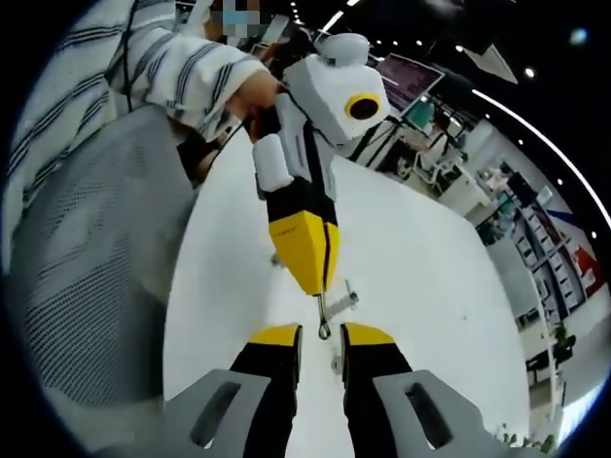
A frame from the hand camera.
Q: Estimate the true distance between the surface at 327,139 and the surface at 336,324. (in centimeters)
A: about 22.0 cm
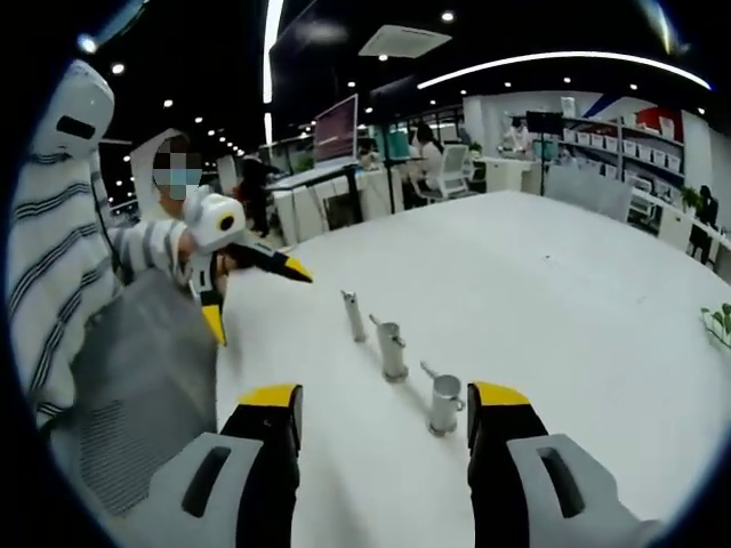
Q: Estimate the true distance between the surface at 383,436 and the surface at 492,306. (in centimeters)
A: about 22.0 cm
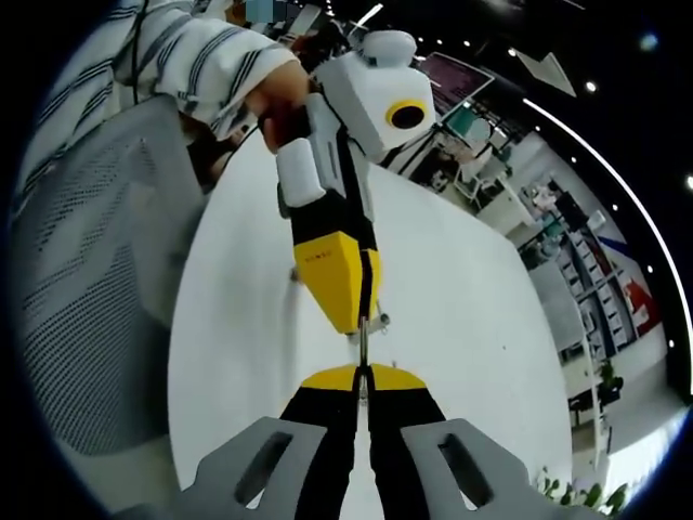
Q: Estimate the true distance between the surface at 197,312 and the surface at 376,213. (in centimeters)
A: about 34.0 cm
